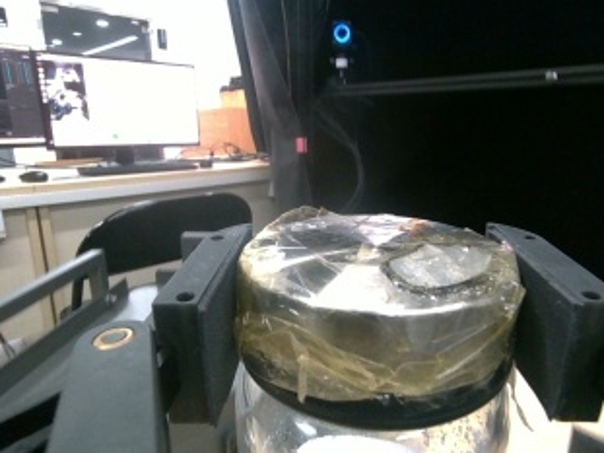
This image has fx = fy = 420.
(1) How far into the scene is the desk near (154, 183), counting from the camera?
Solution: 1.62 m
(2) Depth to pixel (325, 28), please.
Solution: 1.59 m
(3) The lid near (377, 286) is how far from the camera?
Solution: 0.07 m
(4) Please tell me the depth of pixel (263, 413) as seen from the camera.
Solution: 0.08 m
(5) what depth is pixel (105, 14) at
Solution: 2.27 m
